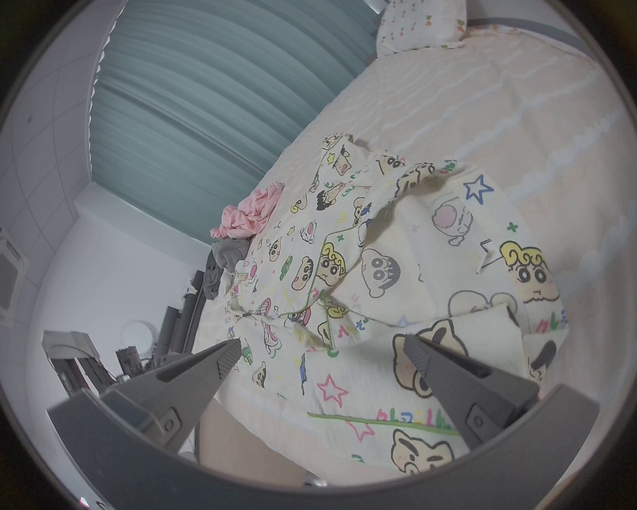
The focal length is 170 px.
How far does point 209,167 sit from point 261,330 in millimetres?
1896

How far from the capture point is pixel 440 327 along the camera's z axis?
8.4 cm

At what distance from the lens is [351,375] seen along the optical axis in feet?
0.35

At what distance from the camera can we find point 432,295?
9.9cm

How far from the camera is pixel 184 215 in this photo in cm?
192.6

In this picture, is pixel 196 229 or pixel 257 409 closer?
pixel 257 409

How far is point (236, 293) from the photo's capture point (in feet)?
1.53

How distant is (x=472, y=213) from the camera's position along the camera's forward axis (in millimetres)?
102

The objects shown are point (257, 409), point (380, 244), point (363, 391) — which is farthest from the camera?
point (257, 409)

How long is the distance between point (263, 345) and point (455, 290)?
23.8 cm

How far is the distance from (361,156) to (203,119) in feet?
5.71

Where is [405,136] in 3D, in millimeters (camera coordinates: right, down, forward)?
(127, -172, 203)

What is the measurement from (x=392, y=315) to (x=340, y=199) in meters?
0.18

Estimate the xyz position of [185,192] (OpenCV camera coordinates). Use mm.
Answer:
(-1569, -744, 1657)

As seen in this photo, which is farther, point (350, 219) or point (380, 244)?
point (350, 219)

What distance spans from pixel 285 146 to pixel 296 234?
1463 millimetres

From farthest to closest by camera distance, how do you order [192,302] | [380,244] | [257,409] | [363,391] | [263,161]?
[192,302]
[263,161]
[257,409]
[380,244]
[363,391]

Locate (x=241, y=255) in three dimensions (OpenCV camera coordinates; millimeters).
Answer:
(-273, 0, 578)

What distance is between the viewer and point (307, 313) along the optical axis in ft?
0.66

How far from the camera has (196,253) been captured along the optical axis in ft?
7.53

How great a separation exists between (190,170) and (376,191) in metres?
2.08

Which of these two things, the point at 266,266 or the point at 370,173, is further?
the point at 266,266

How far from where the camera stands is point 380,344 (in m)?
0.10
